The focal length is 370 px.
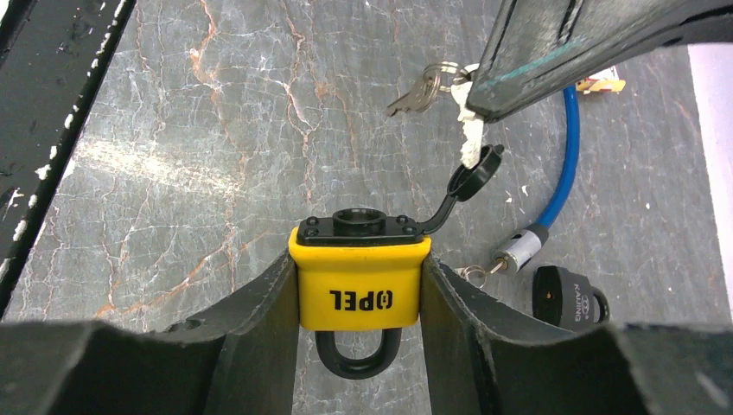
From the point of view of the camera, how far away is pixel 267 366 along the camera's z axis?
0.290 ft

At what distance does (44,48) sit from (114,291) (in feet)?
0.494

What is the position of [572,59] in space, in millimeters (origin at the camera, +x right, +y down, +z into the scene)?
(71, -51, 126)

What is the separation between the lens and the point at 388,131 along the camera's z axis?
31.1 cm

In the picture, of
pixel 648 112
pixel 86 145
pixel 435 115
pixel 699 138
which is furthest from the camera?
pixel 699 138

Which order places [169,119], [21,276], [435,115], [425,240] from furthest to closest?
[435,115] > [169,119] > [21,276] > [425,240]

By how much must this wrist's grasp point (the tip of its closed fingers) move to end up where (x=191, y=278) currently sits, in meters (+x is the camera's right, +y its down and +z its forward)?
(-0.103, 0.026, 0.076)

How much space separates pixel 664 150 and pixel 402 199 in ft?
1.375

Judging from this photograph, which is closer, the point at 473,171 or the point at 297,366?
the point at 473,171

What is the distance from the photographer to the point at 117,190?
220mm

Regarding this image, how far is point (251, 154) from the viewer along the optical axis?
258 mm

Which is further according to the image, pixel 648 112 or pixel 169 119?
pixel 648 112

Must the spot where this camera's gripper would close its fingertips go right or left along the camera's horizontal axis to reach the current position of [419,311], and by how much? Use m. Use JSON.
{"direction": "right", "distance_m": 0.021}

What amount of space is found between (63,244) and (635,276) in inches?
19.94

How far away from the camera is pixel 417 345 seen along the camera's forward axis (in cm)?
27.7

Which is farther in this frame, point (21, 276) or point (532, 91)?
point (21, 276)

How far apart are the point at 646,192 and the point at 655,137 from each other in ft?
0.305

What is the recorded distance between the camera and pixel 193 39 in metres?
0.260

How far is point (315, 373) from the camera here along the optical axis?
243 mm

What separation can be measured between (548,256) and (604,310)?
75 millimetres

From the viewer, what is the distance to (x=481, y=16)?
39.7cm

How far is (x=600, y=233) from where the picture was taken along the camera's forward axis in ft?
1.299

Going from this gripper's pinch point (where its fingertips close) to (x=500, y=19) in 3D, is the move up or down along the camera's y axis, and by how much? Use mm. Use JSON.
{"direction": "up", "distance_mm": 85}

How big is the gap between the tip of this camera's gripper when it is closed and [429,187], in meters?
0.179

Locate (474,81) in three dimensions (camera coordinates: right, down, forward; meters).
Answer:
(0.040, -0.046, 0.134)

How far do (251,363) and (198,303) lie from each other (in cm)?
16.8

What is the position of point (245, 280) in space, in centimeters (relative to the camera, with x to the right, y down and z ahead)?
(-7.6, 4.6, 23.8)
